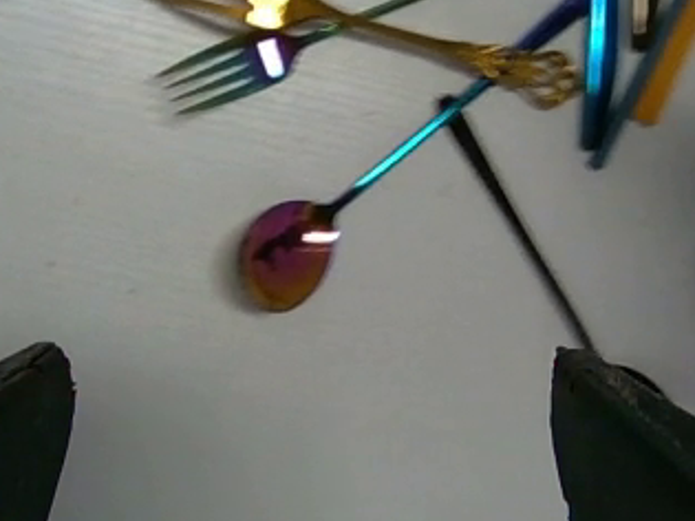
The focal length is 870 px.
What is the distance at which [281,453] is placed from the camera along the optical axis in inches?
15.04

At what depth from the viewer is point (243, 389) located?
1.224ft

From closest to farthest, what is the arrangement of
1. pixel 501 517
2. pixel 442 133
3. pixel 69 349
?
pixel 69 349, pixel 442 133, pixel 501 517

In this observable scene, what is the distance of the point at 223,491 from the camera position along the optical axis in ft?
1.234

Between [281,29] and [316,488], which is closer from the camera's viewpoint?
[281,29]

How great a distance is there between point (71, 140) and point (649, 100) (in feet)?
0.871

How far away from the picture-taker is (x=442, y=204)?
391mm

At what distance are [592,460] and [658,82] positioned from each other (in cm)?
33.3

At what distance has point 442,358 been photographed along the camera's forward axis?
400 mm

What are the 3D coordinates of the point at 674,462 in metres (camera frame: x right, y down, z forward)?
(0.035, 0.022, 0.093)

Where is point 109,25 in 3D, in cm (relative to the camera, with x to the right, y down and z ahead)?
(-9.3, -9.2, 33.8)

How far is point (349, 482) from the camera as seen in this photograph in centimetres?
39.4

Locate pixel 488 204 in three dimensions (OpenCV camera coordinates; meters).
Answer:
(0.065, -0.026, 0.398)

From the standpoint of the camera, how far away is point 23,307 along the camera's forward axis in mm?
341

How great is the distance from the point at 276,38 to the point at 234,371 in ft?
0.461

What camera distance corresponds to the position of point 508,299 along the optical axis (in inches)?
16.04

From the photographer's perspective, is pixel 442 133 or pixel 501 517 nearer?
pixel 442 133

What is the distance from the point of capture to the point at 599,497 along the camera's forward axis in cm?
12.0

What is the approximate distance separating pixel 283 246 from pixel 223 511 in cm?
12.2

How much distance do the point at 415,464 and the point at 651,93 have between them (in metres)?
0.209

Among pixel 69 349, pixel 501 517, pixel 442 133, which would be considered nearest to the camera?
pixel 69 349

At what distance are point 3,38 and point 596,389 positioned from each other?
11.12 inches
